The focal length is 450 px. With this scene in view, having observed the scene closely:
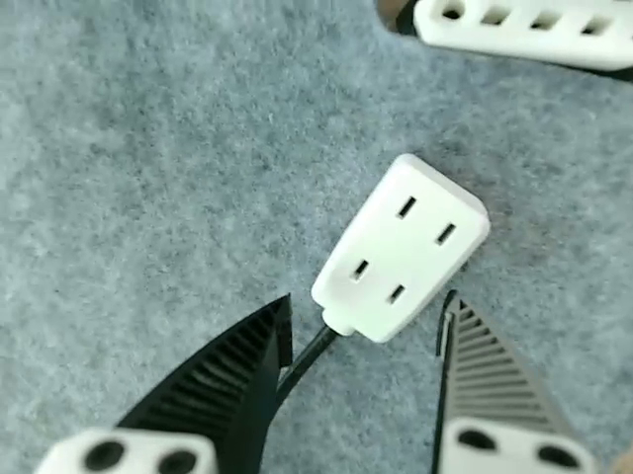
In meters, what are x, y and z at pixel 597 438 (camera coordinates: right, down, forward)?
(0.088, 0.063, 0.138)

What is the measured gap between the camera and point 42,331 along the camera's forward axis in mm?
196

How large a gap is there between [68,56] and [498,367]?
6.70 inches

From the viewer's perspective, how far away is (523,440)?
7.3 cm

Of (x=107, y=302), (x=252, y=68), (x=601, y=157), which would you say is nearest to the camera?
(x=601, y=157)

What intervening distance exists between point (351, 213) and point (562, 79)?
6.9cm

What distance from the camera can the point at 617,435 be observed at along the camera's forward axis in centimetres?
13.7

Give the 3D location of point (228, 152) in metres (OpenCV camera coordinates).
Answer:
(-0.030, -0.029, 0.152)

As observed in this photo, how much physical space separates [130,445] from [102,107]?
0.128 meters

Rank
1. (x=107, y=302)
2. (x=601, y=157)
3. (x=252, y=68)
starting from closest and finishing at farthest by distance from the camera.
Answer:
1. (x=601, y=157)
2. (x=252, y=68)
3. (x=107, y=302)

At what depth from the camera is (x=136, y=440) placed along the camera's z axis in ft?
0.241

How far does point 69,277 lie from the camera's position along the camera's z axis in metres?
0.184

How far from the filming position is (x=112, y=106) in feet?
0.524

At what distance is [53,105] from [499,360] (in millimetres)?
172

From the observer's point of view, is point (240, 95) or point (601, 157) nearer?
point (601, 157)

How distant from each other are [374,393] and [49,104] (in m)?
0.159

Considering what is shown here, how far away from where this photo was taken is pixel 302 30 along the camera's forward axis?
134 mm

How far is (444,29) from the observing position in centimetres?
11.4

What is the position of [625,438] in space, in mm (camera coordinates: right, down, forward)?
(95, 62, 136)

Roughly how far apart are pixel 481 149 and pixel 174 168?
102mm

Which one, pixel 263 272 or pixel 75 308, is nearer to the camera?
pixel 263 272

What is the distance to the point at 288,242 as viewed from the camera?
0.153m

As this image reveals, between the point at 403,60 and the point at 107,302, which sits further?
the point at 107,302
